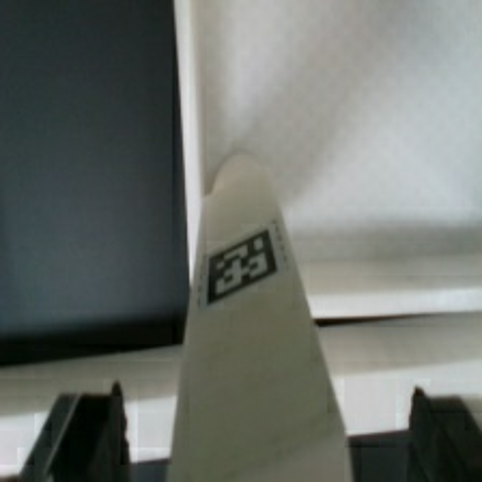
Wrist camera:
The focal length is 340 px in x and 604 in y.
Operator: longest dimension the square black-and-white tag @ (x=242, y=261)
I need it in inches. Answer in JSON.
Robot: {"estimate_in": 0.9}
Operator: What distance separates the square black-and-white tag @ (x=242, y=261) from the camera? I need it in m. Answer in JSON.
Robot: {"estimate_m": 0.104}
